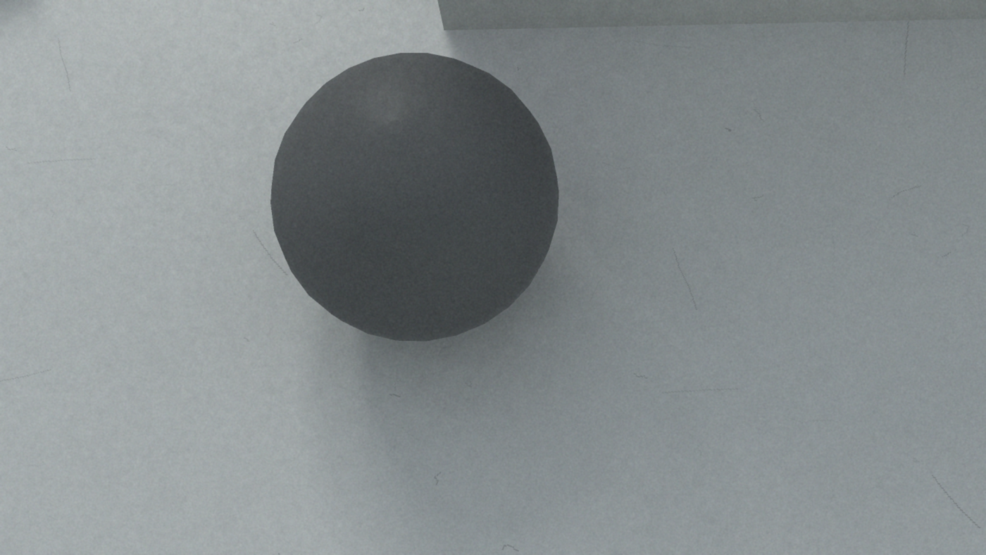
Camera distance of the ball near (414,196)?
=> Roughly 32.4 centimetres.
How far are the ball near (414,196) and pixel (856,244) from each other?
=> Estimated: 10.1 centimetres.
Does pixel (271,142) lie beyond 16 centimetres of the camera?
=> yes
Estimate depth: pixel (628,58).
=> Approximately 39.4 centimetres.
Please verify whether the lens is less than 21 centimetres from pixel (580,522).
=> no
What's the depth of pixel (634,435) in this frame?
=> It's 35.8 centimetres away.
